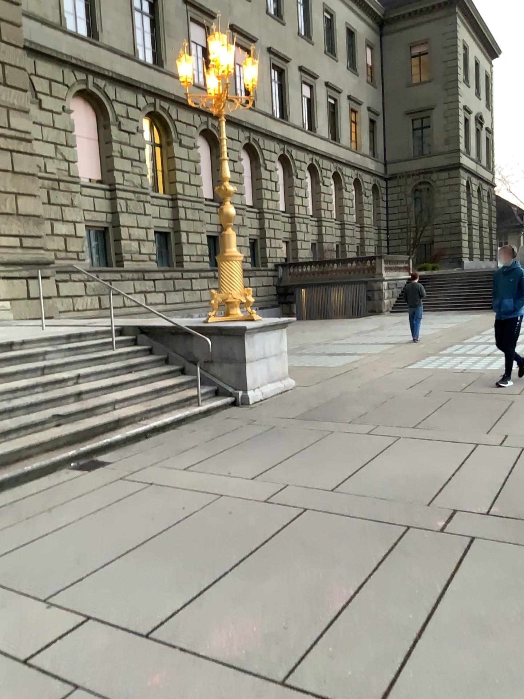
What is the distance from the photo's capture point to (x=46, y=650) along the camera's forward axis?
2658mm

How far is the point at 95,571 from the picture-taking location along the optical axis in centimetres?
338

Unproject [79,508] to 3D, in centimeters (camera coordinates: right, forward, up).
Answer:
(-138, 440, -126)

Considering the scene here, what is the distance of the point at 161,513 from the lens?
421 cm

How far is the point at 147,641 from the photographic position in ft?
8.74

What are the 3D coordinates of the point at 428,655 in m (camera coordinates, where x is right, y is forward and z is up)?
(0.71, 2.45, -1.33)

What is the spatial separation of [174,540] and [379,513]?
1.40 m

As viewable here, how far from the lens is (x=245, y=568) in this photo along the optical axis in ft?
10.9

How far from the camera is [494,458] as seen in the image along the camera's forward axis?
4.90m

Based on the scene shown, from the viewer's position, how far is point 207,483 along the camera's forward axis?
480 centimetres

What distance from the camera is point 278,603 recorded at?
9.59ft

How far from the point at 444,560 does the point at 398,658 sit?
938 mm

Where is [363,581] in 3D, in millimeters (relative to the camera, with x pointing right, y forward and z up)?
(543, 3078, -1273)

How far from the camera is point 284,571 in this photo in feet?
10.7
